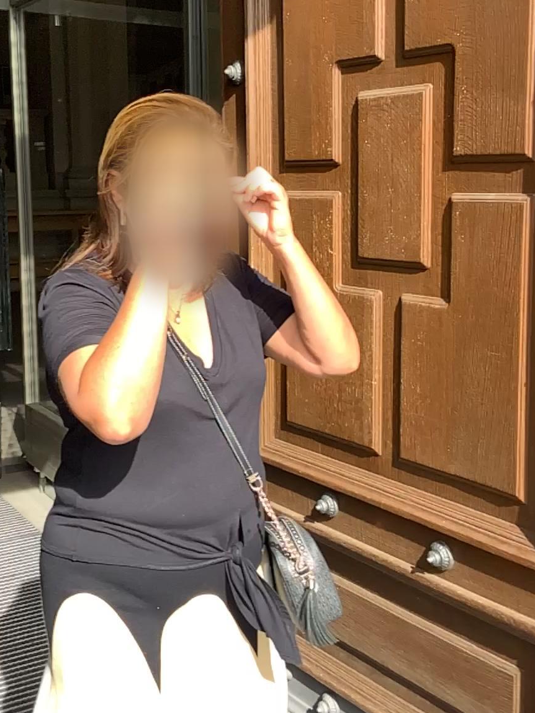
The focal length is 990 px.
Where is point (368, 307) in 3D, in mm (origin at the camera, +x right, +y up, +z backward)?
(226, 108, -2207)

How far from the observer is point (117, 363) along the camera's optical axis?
4.33 feet

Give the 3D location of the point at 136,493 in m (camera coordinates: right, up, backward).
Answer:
(-0.20, -0.20, -1.49)

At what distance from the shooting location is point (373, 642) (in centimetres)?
233

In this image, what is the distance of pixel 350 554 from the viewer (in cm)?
238

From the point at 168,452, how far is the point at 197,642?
1.00ft

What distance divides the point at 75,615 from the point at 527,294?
38.3 inches

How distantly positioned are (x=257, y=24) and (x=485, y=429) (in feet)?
3.79

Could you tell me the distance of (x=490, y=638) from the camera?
2.05m

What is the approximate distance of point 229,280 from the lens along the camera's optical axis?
5.37 ft

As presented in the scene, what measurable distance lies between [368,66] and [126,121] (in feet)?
2.81

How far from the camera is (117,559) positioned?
4.92ft

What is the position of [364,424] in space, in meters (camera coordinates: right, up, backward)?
(0.22, -0.16, -2.29)

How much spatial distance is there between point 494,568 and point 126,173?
1114 millimetres

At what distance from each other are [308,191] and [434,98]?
0.46 meters

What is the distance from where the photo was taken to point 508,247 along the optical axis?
186 centimetres

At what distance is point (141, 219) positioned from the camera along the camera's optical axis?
1.35 m

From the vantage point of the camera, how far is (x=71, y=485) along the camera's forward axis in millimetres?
1547
